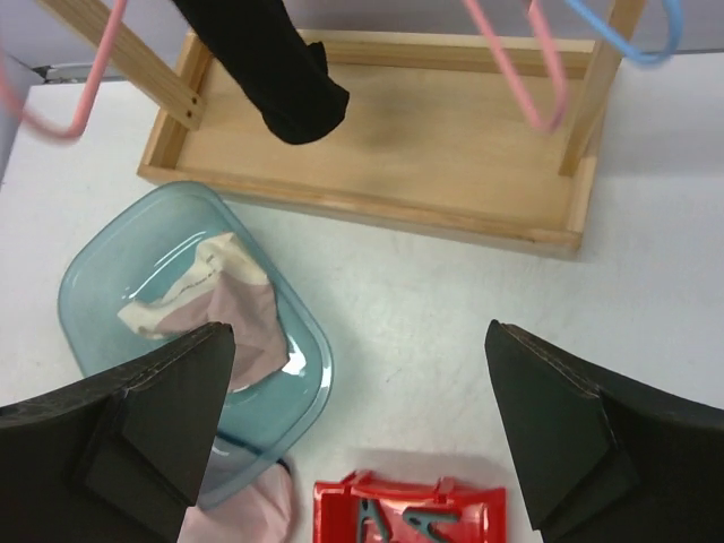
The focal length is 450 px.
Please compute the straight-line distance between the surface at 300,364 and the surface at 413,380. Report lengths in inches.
Just about 5.4 in.
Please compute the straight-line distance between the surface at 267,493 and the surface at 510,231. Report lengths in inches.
Just about 15.3 in.
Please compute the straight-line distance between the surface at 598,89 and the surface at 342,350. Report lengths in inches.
Just about 14.4 in.
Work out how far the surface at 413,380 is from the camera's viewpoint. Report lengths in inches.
19.8 in from the camera.
